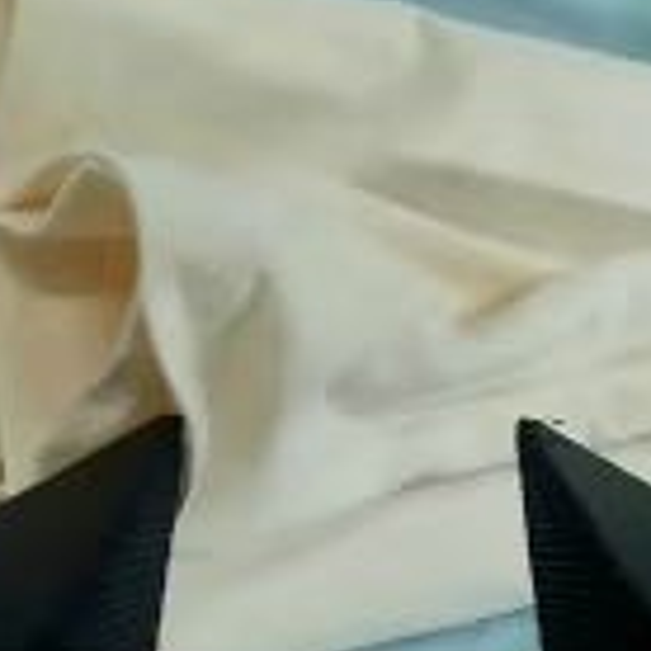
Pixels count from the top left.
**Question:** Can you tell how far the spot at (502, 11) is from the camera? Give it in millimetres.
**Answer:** Close to 280 millimetres.

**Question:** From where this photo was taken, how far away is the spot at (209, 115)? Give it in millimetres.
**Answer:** Approximately 231 millimetres.

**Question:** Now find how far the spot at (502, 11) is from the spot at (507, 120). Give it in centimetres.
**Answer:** 2.8 centimetres

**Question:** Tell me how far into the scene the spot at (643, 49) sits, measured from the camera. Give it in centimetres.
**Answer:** Maybe 31.8 centimetres.

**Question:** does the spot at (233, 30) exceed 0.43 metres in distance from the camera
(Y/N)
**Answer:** N

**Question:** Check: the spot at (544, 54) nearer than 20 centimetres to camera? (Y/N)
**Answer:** N

